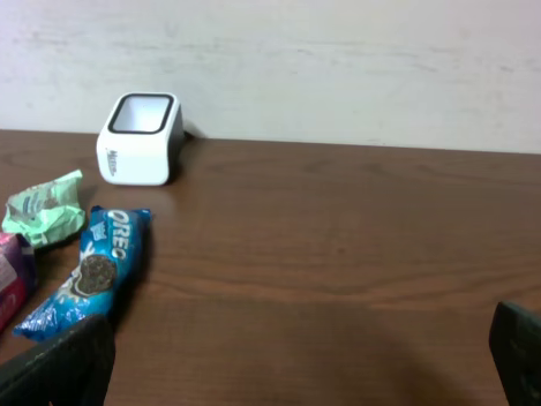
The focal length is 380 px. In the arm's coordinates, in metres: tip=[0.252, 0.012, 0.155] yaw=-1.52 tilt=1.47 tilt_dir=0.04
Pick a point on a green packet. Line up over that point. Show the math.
Green packet: pixel (45, 213)
Spot straight below the gripper: below the picture
Gap right in the picture ≈ -0.235 m
Gap up in the picture ≈ 0.237 m
Picture right, in the arm's axes = (cos(yaw), sin(yaw)) = (cos(-1.52), sin(-1.52)) = (0.051, -0.999)
Picture up, in the arm's axes = (-sin(yaw), cos(yaw)) = (0.999, 0.051)
Move = gap right × picture right + gap up × picture up = -0.235 × (0.051, -0.999) + 0.237 × (0.999, 0.051) = (0.225, 0.247) m
New position = tip + move = (0.252, 0.012) + (0.225, 0.247) = (0.477, 0.259) m
Distance to move = √(0.225² + 0.247²) = 0.334 m
Lined up before moving (within 0.02 m)? 0.334 ≥ 0.02, so no
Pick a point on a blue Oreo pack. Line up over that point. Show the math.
Blue Oreo pack: pixel (111, 241)
Spot straight below the gripper: below the picture
Gap right in the picture ≈ -0.151 m
Gap up in the picture ≈ 0.189 m
Picture right, in the arm's axes = (cos(yaw), sin(yaw)) = (cos(-1.52), sin(-1.52)) = (0.051, -0.999)
Picture up, in the arm's axes = (-sin(yaw), cos(yaw)) = (0.999, 0.051)
Move = gap right × picture right + gap up × picture up = -0.151 × (0.051, -0.999) + 0.189 × (0.999, 0.051) = (0.181, 0.160) m
New position = tip + move = (0.252, 0.012) + (0.181, 0.160) = (0.433, 0.172) m
Distance to move = √(0.181² + 0.160²) = 0.242 m
Lined up before moving (within 0.02 m)? 0.242 ≥ 0.02, so no
